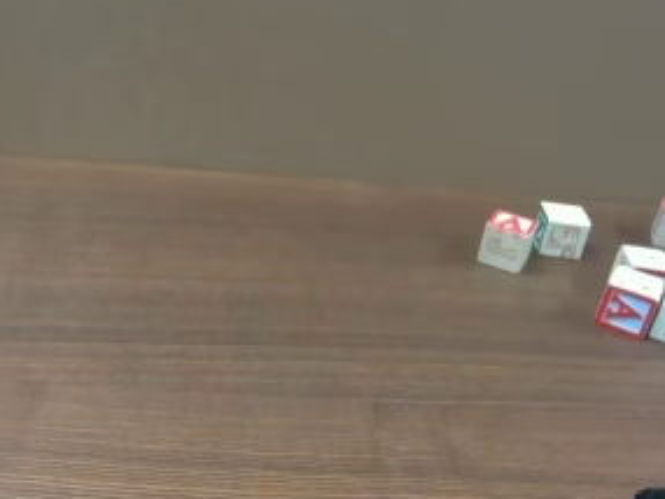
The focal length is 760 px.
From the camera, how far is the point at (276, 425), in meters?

Looks like 0.355 m.

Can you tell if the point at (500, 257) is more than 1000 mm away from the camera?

no

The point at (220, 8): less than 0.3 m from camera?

no

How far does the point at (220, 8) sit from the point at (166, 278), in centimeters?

Around 21.8 cm.

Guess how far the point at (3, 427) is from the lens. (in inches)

Roughly 12.8 in.

